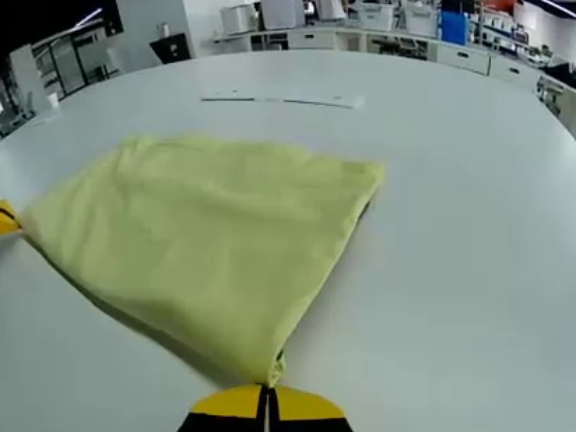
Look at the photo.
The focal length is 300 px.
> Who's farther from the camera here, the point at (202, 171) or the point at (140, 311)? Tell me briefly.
the point at (202, 171)
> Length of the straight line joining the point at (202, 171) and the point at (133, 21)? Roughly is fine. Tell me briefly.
approx 3091 mm
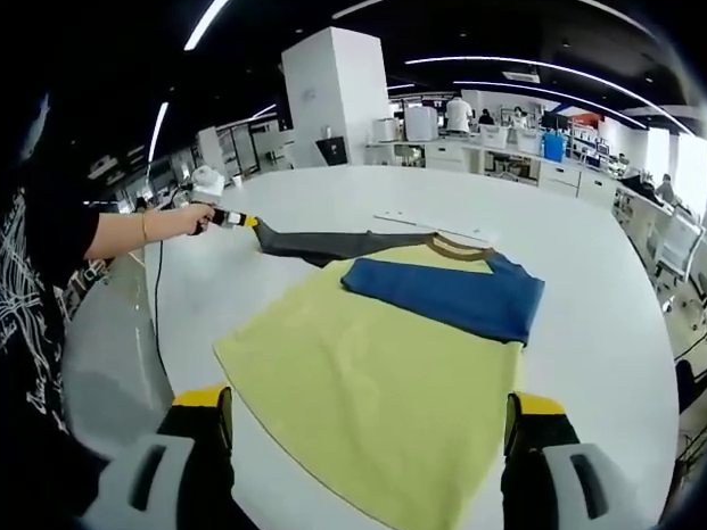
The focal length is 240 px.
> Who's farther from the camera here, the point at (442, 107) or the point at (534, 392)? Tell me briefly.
the point at (442, 107)
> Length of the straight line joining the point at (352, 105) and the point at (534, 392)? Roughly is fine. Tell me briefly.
approx 2942 mm
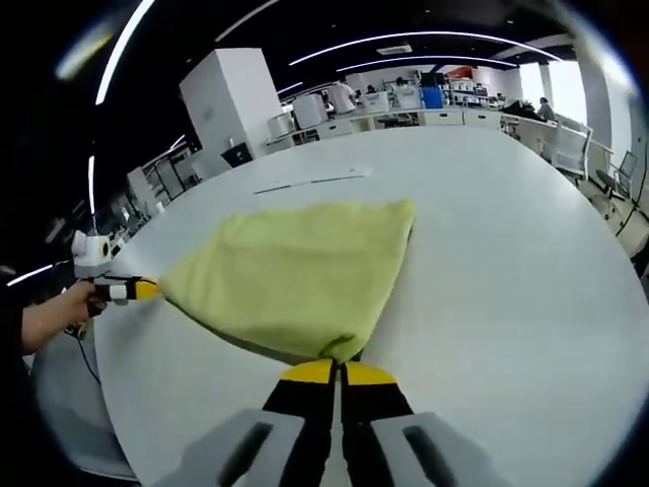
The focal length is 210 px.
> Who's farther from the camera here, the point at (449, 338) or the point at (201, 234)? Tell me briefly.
the point at (201, 234)
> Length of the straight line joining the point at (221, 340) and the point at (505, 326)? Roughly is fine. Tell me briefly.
approx 233 mm
